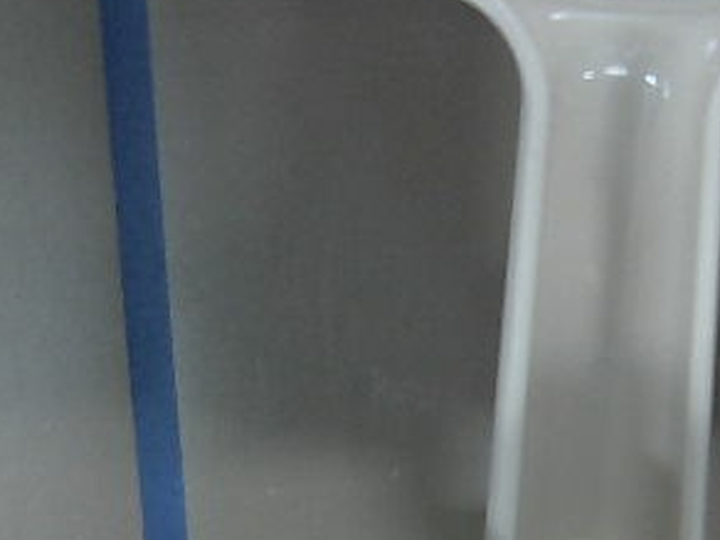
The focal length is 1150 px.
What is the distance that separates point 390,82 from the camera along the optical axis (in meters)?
0.241

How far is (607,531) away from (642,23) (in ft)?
0.250

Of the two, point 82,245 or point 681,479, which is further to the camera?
point 82,245

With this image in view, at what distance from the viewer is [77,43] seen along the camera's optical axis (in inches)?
9.89

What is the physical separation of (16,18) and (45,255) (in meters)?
0.048

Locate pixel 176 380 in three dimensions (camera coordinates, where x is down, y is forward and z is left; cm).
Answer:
(2.4, 25.5, 3.9)

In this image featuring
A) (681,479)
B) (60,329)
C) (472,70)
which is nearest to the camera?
(681,479)

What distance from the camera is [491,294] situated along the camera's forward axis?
0.792ft

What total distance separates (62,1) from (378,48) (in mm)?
65

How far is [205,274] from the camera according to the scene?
251 millimetres

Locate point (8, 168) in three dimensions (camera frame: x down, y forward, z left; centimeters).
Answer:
(-2.0, 25.6, 7.2)

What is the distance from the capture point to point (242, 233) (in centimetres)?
24.9

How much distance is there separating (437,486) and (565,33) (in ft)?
0.366

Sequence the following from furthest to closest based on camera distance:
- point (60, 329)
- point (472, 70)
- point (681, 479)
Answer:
1. point (60, 329)
2. point (472, 70)
3. point (681, 479)

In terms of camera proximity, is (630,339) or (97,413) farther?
(97,413)

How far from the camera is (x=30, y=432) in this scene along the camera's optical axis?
261mm

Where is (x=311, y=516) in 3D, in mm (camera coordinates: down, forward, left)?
(54, 252, 11)

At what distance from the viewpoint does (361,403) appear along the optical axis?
0.248 meters

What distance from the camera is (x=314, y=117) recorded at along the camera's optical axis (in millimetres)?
244

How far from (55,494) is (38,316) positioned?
3.9 cm

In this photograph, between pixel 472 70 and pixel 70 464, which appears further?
pixel 70 464

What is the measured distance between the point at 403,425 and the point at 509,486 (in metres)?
0.090

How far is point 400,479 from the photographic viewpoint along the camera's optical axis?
0.248 metres
